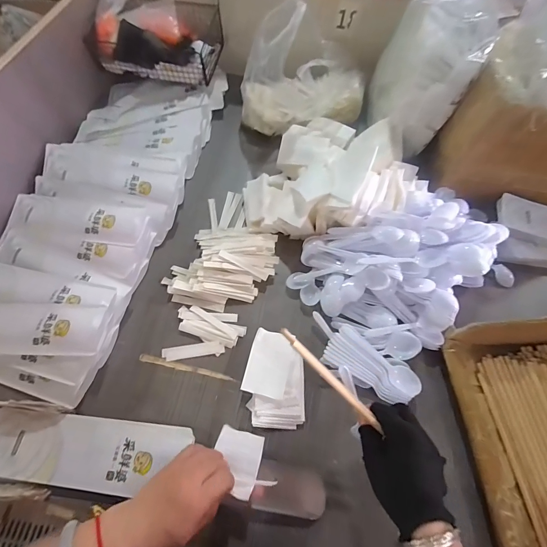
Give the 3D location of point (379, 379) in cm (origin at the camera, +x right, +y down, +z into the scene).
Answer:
(15.2, 15.3, 47.4)

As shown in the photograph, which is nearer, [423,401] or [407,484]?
[407,484]

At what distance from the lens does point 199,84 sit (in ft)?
2.25

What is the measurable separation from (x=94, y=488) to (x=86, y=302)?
248 millimetres

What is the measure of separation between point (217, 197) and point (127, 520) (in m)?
0.51

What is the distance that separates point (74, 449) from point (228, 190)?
49.5 cm

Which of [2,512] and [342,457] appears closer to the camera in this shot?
[342,457]

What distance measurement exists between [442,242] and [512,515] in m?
0.35

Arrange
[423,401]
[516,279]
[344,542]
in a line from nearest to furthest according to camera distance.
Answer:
[344,542] < [423,401] < [516,279]

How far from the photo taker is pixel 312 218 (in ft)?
1.82

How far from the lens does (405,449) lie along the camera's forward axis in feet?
1.14

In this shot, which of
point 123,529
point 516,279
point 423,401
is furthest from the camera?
point 516,279

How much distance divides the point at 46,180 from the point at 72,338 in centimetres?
35.1

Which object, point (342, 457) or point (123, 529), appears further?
point (342, 457)

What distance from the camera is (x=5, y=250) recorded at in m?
0.54

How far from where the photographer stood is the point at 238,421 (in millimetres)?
460

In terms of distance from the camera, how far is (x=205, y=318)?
0.52 metres

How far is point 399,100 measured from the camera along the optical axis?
597mm

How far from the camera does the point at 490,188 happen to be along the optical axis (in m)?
0.60

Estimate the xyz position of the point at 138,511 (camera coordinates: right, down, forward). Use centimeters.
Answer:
(-13.9, 24.4, 32.9)

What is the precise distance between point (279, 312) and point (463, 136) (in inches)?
17.48

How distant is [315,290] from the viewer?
21.48 inches

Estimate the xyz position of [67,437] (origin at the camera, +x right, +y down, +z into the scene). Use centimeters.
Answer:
(-28.1, 22.3, 42.4)
